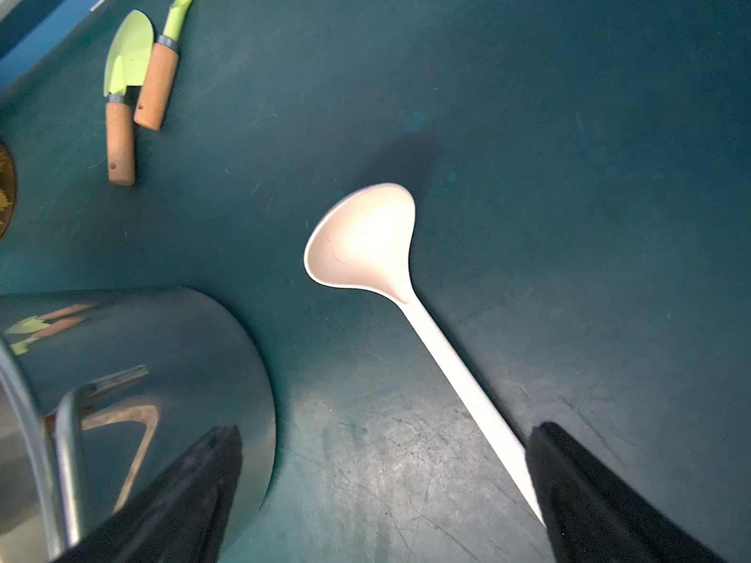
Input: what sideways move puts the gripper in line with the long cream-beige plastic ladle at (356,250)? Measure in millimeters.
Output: 16 to the left
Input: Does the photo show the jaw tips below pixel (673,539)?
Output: No
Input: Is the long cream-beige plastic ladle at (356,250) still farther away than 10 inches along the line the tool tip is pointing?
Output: No
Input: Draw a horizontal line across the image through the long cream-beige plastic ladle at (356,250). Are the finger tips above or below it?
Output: Below
